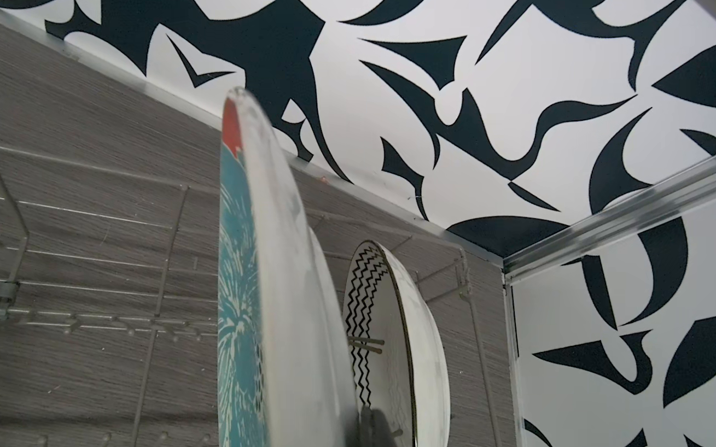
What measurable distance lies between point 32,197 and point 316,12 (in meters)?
0.330

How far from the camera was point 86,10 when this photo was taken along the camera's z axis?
402mm

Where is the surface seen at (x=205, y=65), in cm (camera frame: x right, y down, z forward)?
(-18.9, -18.2, 44.4)

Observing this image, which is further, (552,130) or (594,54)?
(552,130)

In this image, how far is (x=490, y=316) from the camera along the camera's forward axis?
587 mm

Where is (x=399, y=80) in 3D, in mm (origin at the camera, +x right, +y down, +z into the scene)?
(48, -159, 436)

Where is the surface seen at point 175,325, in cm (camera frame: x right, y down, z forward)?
(-18.1, 9.4, 35.6)

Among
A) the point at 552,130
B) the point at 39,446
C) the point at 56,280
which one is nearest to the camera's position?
the point at 39,446

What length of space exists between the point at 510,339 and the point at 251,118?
65.1 cm

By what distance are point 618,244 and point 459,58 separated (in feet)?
1.208

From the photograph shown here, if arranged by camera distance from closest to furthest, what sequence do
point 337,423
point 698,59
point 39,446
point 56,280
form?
1. point 337,423
2. point 39,446
3. point 56,280
4. point 698,59

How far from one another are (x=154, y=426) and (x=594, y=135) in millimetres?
560

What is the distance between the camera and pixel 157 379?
0.332 metres

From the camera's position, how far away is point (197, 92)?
472mm

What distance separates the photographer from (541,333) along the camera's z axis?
61.2cm

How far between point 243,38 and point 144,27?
115mm

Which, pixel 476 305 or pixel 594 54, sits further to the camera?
pixel 476 305

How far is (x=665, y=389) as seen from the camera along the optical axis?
44.9 cm

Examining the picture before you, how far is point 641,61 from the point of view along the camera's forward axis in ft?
1.269

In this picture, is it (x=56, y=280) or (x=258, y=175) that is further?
(x=56, y=280)

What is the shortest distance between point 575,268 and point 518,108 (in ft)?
0.955

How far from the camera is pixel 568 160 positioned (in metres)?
0.500

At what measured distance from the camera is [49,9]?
0.404 m
